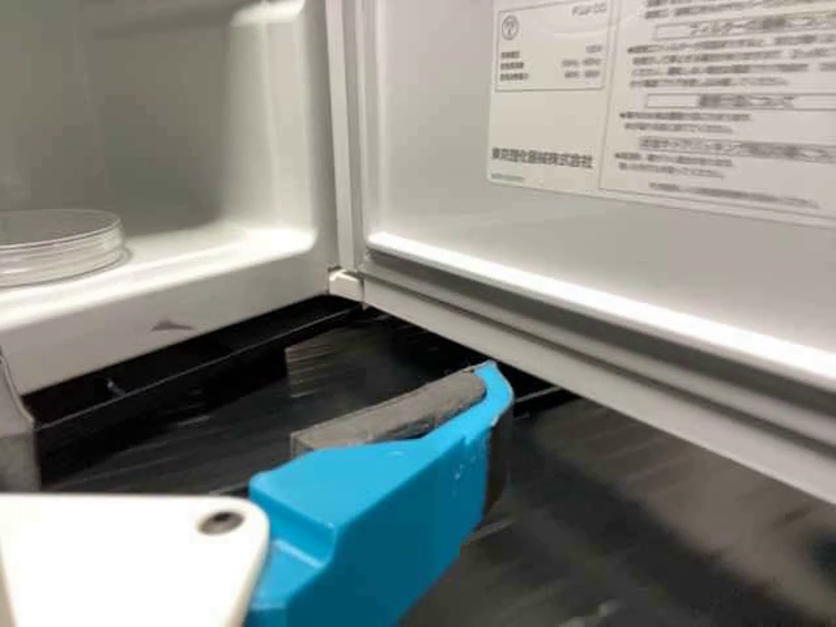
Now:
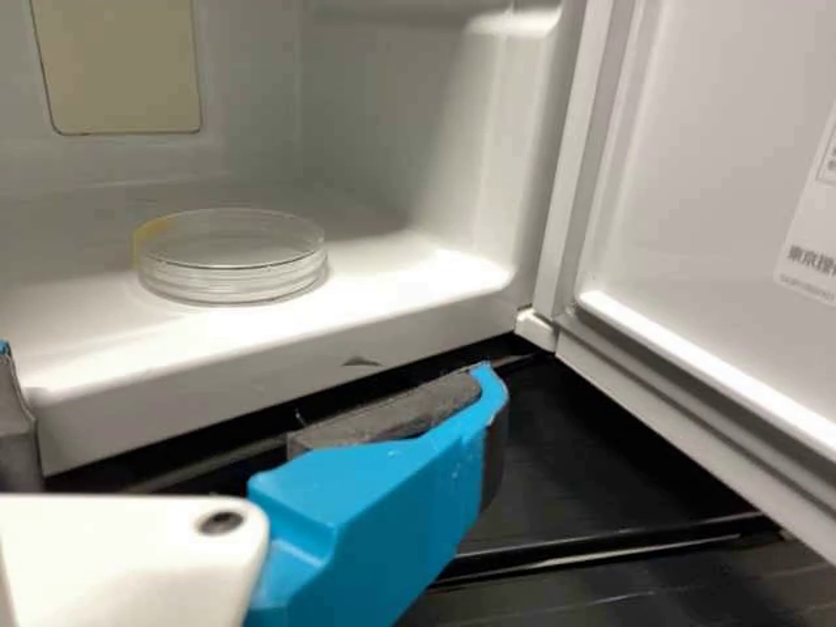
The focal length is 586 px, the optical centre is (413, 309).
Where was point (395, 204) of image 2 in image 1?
[204, 200]
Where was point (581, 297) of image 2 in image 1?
[370, 238]
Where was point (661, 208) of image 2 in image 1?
[409, 146]
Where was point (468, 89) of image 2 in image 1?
[246, 76]
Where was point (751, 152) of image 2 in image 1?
[454, 82]
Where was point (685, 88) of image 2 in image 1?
[404, 42]
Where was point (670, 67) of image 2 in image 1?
[391, 28]
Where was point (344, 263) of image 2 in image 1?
[151, 248]
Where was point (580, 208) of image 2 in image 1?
[355, 163]
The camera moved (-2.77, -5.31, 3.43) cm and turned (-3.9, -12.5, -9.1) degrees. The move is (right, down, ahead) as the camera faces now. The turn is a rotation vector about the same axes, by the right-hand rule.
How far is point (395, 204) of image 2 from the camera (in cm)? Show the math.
Same point in image 1: (204, 200)
Lens distortion: small
With the camera's turn undone = (204, 200) rotated by (3.9, 12.5, 9.1) degrees = (359, 144)
Parallax in y = 144 - 204 = -60 px
Pixels from centre = 144 - 309 = -165 px
Depth = (focal length * move down - pixels from centre * move ahead) / parallax = (586 * (-5.31) - (-165) * 3.43) / (-60) = (-3111.66 - (-565.95)) / (-60) = -2545.71 / (-60) = 42.4 cm
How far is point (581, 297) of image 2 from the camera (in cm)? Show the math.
Same point in image 1: (370, 238)
Lens distortion: small
With the camera's turn undone = (370, 238) rotated by (3.9, 12.5, 9.1) degrees = (514, 200)
Parallax in y = 200 - 297 = -97 px
Pixels from centre = 200 - 309 = -109 px
Depth = (focal length * move down - pixels from centre * move ahead) / parallax = (586 * (-5.31) - (-109) * 3.43) / (-97) = (-3111.66 - (-373.87)) / (-97) = -2737.79 / (-97) = 28.2 cm
